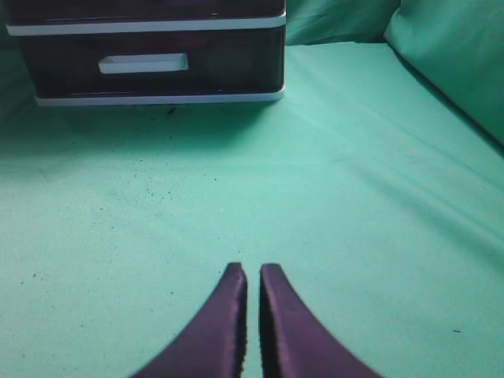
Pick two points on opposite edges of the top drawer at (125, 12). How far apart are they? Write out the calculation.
Real size ~ 31.2 cm
Edge pixels: (8, 12), (282, 12)
Size in pixels = 282 - 8 = 274 px
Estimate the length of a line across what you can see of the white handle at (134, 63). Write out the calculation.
Real size ~ 9.8 cm
Edge pixels: (99, 65), (186, 62)
Size in pixels = sqrt((186 - 99)**2 + (65 - 62)**2) = 87 px
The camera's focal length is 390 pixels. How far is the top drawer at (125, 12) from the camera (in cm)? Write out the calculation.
Depth = focal length * real size / size in pixels = 390 * 31.2 / 274 = 44.4 cm
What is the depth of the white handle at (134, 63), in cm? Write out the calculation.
Depth = focal length * real size / size in pixels = 390 * 9.8 / 87 = 43.9 cm
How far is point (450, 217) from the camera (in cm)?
30.4
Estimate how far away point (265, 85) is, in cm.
47.5
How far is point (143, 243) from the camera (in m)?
0.298
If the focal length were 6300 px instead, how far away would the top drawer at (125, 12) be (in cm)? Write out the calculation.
Depth = focal length * real size / size in pixels = 6300 * 31.2 / 274 = 717.4 cm
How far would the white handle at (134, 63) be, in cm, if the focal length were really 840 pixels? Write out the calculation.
Depth = focal length * real size / size in pixels = 840 * 9.8 / 87 = 94.6 cm
